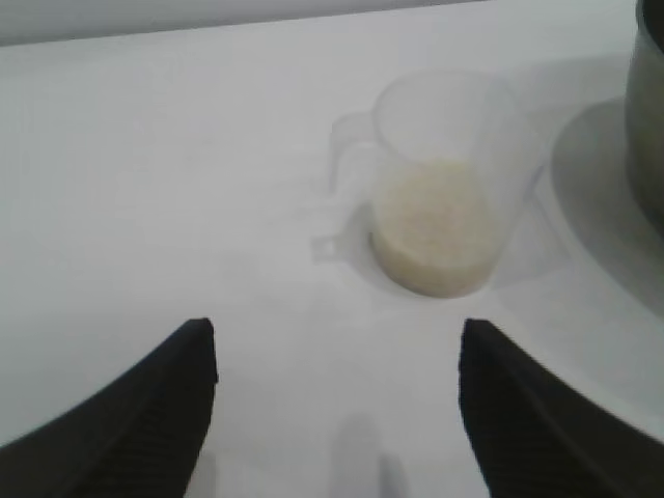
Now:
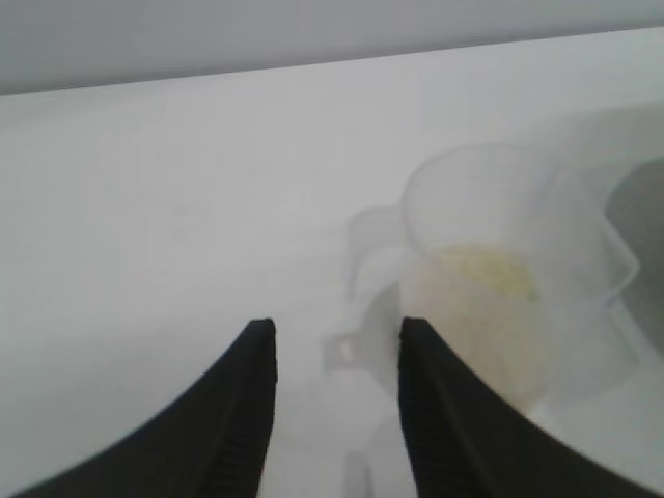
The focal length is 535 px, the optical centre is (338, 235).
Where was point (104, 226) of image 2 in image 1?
[121, 153]
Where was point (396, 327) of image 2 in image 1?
[372, 231]
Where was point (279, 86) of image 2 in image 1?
[271, 38]
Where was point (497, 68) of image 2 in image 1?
[469, 25]
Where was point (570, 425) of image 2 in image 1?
[509, 301]
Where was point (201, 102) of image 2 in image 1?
[201, 51]
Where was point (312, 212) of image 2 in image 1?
[302, 143]
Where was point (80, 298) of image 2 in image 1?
[105, 208]
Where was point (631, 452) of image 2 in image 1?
[555, 319]
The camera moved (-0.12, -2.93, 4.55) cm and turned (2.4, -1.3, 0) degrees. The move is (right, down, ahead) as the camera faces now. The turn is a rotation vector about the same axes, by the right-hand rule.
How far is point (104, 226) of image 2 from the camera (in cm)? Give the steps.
In image 1: (121, 153)
Lens distortion: small
Without the rotation = (121, 153) rotated by (-2.4, 1.3, 0) degrees = (136, 176)
Parallax in y = 176 − 226 = -50 px
Pixels from centre = 176 − 235 = -59 px
Depth = (focal length × move down − pixels from centre × move ahead) / parallax = (535 × (-2.93) − (-59) × 4.55) / (-50) = (-1567.55 − (-268.45)) / (-50) = -1299.1 / (-50) = 26.0 cm
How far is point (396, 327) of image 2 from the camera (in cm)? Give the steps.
In image 1: (372, 231)
Lens distortion: small
Without the rotation = (372, 231) rotated by (-2.4, 1.3, 0) degrees = (384, 253)
Parallax in y = 253 − 327 = -74 px
Pixels from centre = 253 − 235 = 18 px
Depth = (focal length × move down − pixels from centre × move ahead) / parallax = (535 × (-2.93) − 18 × 4.55) / (-74) = (-1567.55 − 81.9) / (-74) = -1649.45 / (-74) = 22.3 cm
